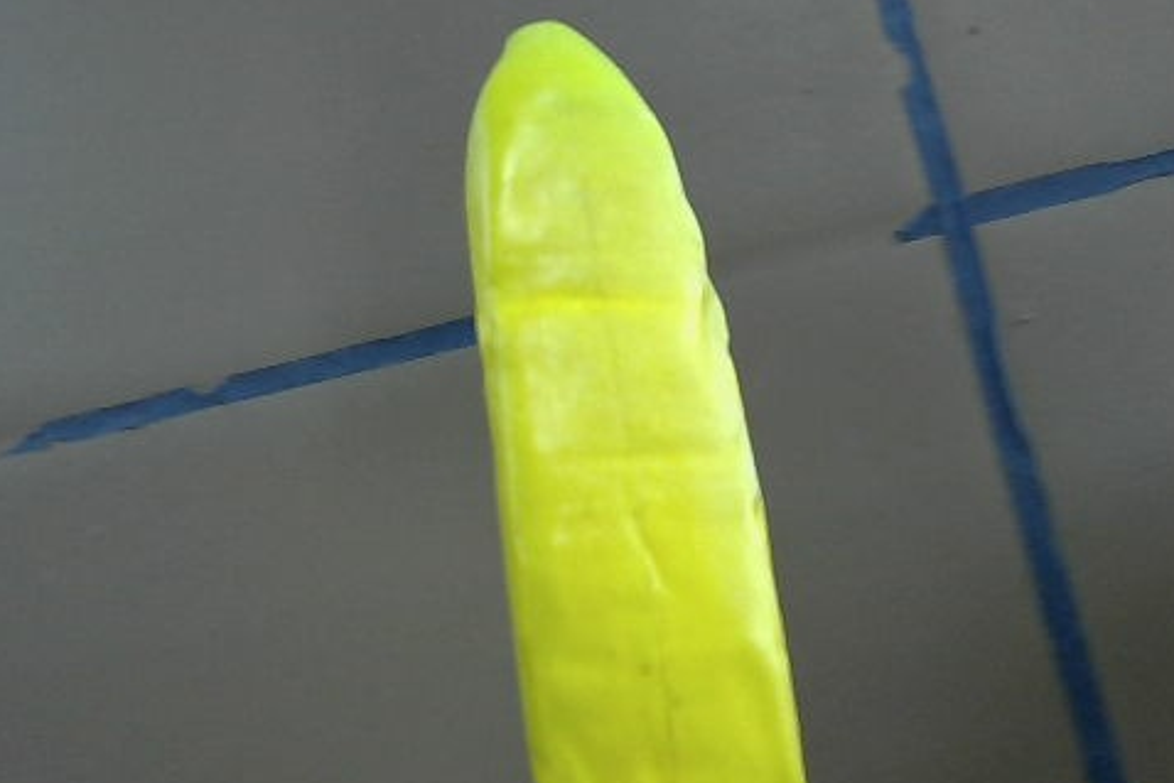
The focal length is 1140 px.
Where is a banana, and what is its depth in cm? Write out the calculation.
Pixel: (639, 575)
Opposite edges: (499, 503), (752, 469)
Apparent span = √((752 - 499)² + (503 - 469)²) = 255 px
Real span ≈ 3.3 cm
Distance from the camera = focal length × real span / apparent span = 1140 × 3.3 / 255 = 14.8 cm
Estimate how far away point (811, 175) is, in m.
0.370
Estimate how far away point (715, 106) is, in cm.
38.2
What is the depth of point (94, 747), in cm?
40.2
